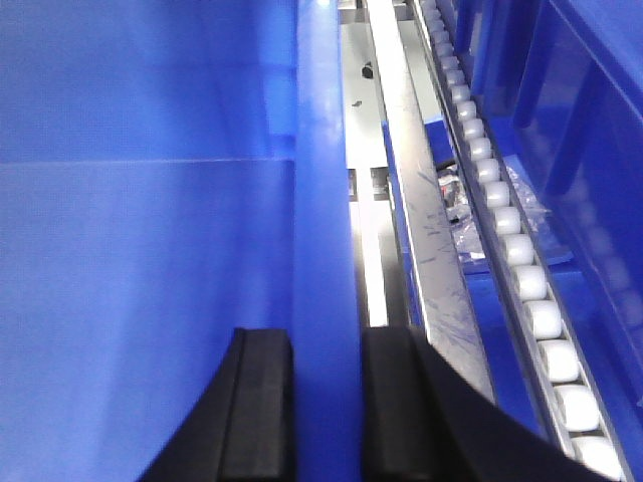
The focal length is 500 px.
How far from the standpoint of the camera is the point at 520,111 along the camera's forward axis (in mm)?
462

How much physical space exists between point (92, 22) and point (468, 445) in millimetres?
264

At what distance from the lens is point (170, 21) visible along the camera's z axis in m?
0.250

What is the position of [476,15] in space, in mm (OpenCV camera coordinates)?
(174, -235, 556)

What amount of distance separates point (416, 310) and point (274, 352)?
0.275 meters

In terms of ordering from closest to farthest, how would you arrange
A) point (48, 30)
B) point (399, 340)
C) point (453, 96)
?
point (399, 340) → point (48, 30) → point (453, 96)

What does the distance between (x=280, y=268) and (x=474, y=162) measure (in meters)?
0.287

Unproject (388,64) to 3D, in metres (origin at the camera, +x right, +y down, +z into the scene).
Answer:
(0.081, -0.192, 0.591)

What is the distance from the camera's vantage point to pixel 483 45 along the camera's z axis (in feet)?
1.628

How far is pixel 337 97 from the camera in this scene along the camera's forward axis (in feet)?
0.608

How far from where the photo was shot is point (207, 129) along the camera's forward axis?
31.8 centimetres

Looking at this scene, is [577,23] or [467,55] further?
[467,55]

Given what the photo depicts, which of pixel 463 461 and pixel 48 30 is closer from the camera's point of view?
pixel 463 461

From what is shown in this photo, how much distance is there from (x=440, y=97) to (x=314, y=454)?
1.904 feet

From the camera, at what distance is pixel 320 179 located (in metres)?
0.155

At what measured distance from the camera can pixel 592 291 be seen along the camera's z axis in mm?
345

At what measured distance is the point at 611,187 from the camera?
1.078 ft

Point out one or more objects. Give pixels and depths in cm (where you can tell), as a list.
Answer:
- crumpled clear wrapper (465, 237)
- roller track (522, 272): 40.5 cm
